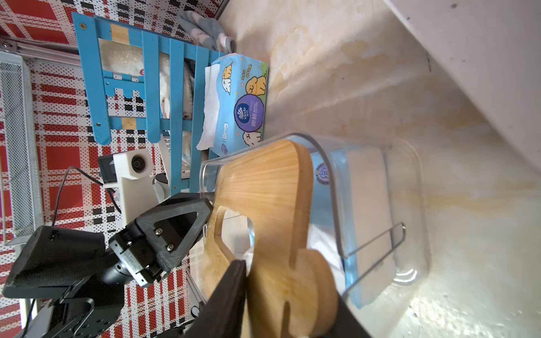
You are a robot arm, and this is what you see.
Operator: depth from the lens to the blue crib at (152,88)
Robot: Maybe 32.1 cm.
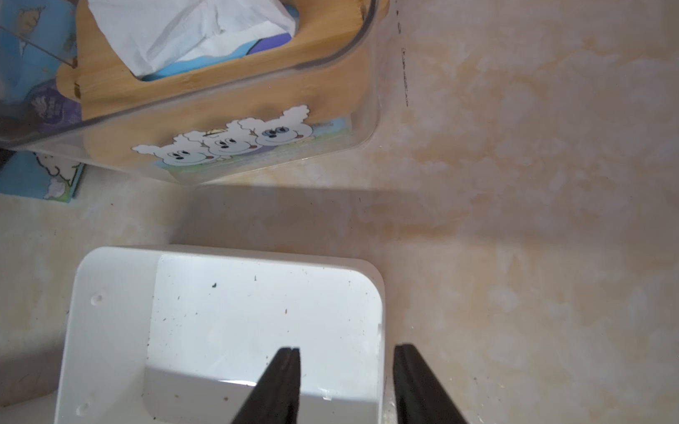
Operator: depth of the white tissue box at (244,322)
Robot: Maybe 20.8 cm.
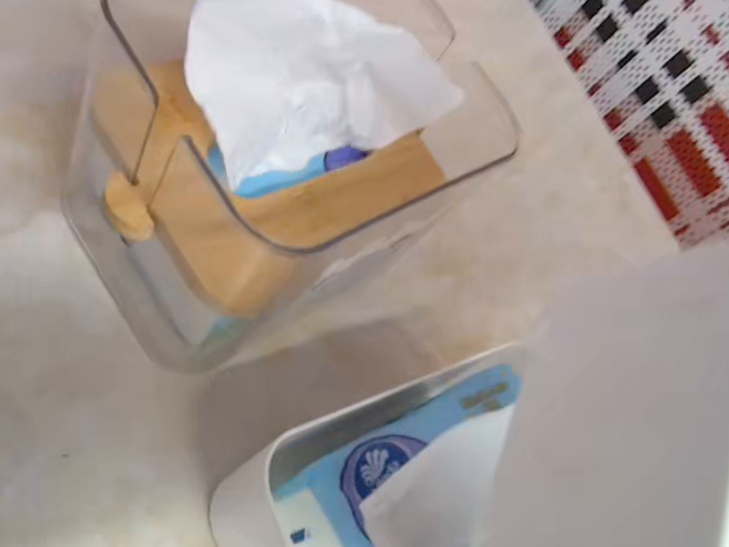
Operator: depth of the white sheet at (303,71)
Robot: Maybe 27.5 cm.
